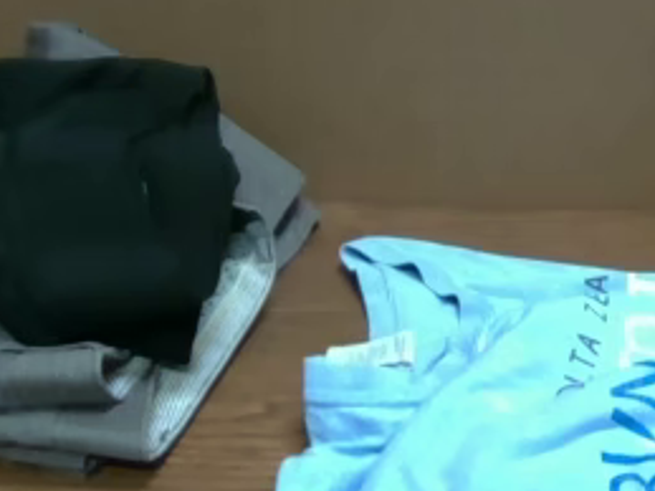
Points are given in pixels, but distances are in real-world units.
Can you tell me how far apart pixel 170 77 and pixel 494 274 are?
226 millimetres

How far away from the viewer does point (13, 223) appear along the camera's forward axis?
1.269 feet

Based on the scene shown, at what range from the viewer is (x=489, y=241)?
0.56 m

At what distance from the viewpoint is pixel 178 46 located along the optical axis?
0.58 m

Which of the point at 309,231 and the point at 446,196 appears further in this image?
the point at 446,196

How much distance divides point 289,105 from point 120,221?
0.23m

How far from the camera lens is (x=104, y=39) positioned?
0.59 m

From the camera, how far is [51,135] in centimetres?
42.6

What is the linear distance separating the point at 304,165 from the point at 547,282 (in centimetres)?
21.2

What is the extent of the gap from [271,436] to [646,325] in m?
0.22

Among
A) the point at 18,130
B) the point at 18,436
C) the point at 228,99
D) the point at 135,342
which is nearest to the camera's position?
the point at 18,436

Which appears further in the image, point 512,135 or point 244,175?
point 512,135

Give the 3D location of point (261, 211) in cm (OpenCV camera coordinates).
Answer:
(-3.8, -2.0, 50.8)

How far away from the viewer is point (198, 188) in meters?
0.42

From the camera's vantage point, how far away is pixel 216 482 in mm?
355

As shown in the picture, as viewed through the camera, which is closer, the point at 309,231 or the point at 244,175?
the point at 244,175

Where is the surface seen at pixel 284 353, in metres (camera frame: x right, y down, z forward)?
(-0.022, 0.058, 0.445)

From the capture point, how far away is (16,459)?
363 mm

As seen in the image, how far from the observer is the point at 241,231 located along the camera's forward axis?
0.48 metres

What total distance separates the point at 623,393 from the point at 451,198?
0.28 m

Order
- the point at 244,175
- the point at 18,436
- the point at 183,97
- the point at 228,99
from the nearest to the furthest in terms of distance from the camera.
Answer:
the point at 18,436, the point at 183,97, the point at 244,175, the point at 228,99

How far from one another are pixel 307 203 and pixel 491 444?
11.09 inches

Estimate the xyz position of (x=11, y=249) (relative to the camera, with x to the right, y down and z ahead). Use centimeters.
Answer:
(-13.9, 0.2, 37.8)
